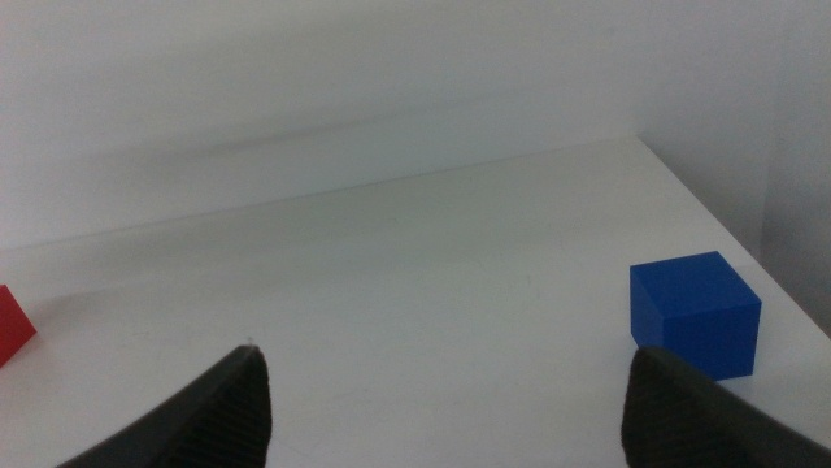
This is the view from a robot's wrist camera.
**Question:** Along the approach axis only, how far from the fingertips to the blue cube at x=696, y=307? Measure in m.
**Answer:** 0.160 m more.

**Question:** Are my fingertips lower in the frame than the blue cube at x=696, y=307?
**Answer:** Yes.

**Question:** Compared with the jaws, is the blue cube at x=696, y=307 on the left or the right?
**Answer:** Easy: right.

